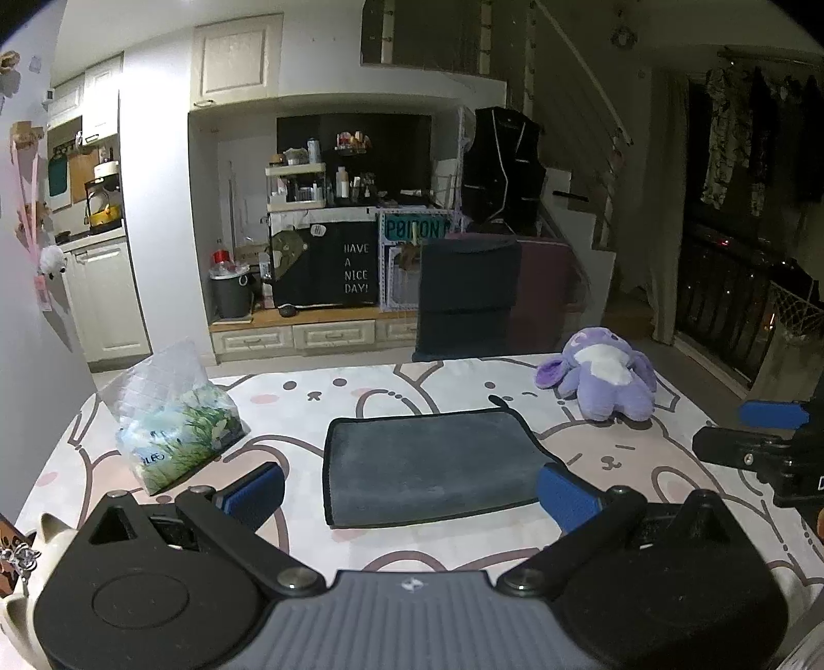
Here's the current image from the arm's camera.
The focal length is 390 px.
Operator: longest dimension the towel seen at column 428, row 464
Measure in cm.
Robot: 28.8 cm.
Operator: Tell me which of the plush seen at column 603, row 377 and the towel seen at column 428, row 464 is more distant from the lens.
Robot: The plush.
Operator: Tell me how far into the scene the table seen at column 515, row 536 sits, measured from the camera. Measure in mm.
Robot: 399 mm.
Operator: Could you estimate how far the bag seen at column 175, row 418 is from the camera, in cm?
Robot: 42.4 cm.
